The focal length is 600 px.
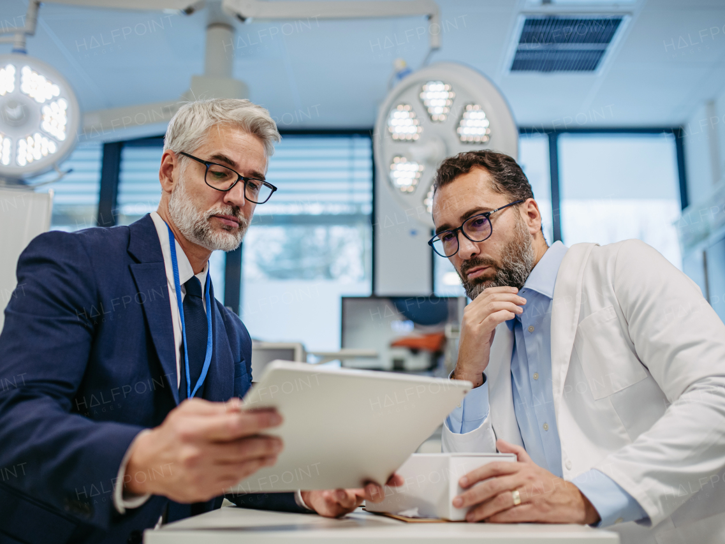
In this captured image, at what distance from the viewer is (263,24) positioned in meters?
3.67

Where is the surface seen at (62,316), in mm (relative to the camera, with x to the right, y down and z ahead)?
(-525, 77, 1053)

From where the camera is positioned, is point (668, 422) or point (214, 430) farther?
point (668, 422)

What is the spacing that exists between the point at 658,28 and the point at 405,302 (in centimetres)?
235

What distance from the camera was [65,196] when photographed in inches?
198

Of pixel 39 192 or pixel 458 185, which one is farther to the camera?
pixel 39 192

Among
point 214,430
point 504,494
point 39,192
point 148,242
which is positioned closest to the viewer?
point 214,430

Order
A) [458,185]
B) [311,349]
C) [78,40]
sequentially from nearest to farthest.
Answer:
[458,185] < [78,40] < [311,349]

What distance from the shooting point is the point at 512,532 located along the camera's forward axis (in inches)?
30.0

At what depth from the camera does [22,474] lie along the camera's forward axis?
0.87m

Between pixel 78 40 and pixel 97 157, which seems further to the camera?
pixel 97 157

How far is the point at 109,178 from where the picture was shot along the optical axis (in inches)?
198

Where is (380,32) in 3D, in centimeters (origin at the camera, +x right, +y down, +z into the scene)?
(12, -152, 382)

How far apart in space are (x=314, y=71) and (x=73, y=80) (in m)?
1.77

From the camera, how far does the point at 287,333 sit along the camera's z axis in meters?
4.78

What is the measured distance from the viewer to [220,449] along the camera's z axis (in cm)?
69

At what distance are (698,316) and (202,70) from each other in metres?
3.85

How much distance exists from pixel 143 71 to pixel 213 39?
53.7 inches

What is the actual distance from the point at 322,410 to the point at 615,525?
768 millimetres

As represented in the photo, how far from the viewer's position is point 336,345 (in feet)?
15.8

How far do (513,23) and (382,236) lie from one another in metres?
1.81

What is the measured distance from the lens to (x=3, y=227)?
2235 millimetres

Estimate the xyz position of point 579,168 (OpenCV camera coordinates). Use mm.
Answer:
(1830, -875, 5046)
